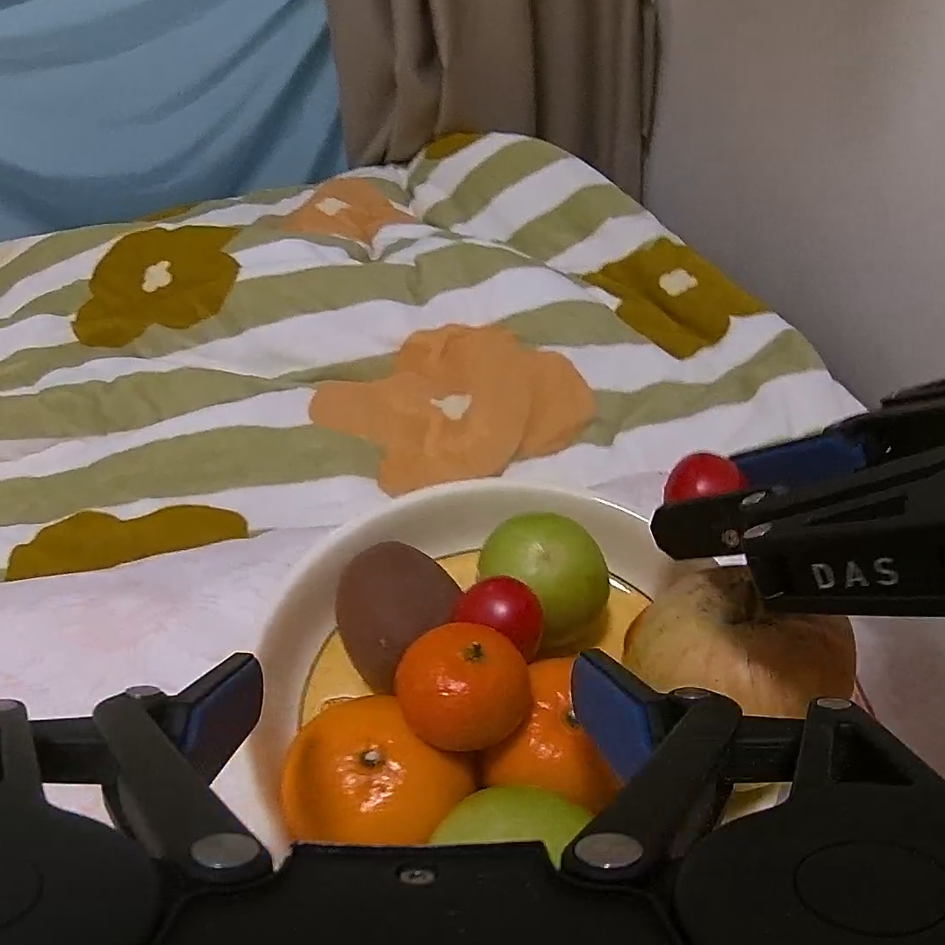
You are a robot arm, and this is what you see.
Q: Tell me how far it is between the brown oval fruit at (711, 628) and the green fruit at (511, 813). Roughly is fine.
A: ~73mm
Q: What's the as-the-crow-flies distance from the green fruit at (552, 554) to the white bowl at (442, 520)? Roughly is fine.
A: ~60mm
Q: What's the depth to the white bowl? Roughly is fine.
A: ~276mm
